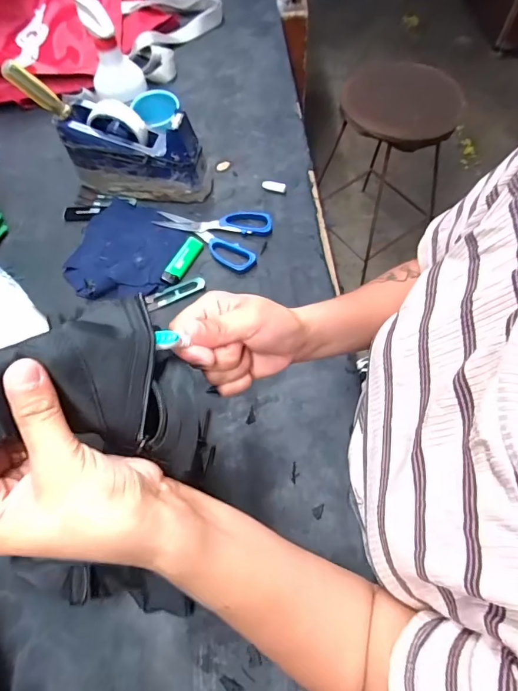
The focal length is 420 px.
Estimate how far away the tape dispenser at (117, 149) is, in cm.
60.9
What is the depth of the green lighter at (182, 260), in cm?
58.8
